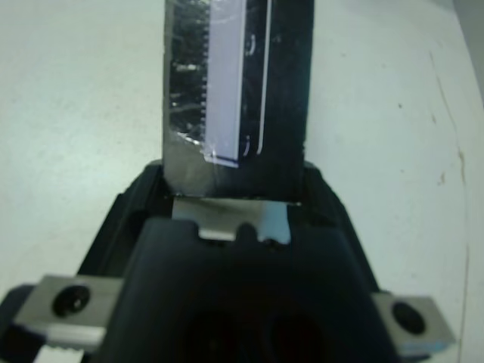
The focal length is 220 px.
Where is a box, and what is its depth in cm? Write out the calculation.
Pixel: (237, 54)
Edge pixels: (163, 96), (307, 100)
Apparent size = √((307 − 163)² + (100 − 96)²) = 144 px
True size ≈ 5.6 cm
Depth = focal length × true size / apparent size = 220 × 5.6 / 144 = 8.6 cm
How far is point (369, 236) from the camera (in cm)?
13.2
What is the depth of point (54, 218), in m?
0.10
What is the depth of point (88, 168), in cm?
11.2
